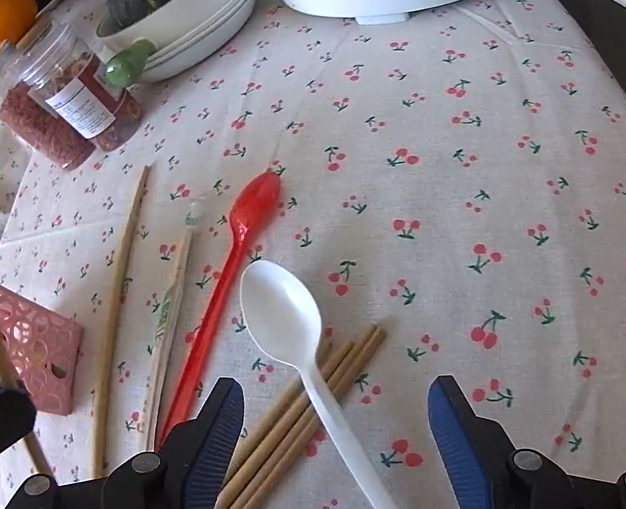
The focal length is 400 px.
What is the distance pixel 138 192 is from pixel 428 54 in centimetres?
23.0

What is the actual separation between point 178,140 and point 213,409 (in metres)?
0.244

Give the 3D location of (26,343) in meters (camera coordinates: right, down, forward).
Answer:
(-0.182, 0.051, 0.197)

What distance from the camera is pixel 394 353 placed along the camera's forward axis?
17.0cm

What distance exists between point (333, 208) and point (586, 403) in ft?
0.525

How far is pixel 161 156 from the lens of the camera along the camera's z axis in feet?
0.944

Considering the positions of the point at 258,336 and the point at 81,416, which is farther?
the point at 81,416

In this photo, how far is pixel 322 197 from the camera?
220 mm

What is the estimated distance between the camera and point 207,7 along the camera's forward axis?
279 millimetres

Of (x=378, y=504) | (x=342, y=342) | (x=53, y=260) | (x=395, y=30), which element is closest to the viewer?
(x=378, y=504)

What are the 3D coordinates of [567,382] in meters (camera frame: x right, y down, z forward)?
(0.107, 0.053, 0.136)

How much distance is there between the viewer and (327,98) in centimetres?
25.4

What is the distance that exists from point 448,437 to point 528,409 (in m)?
0.072

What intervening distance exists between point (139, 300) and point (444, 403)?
7.88 inches

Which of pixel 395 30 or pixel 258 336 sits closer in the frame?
pixel 258 336

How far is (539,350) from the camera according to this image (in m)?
0.147

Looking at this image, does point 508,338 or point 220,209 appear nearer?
point 508,338

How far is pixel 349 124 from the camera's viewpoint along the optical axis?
0.237 m

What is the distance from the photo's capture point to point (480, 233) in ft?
0.590

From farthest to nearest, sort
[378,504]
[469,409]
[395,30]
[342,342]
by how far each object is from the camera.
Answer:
[395,30]
[342,342]
[378,504]
[469,409]

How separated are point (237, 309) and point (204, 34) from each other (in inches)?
9.45

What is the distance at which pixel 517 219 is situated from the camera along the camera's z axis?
17.6cm

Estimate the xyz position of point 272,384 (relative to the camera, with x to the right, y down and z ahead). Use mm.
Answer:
(-20, 62, 182)
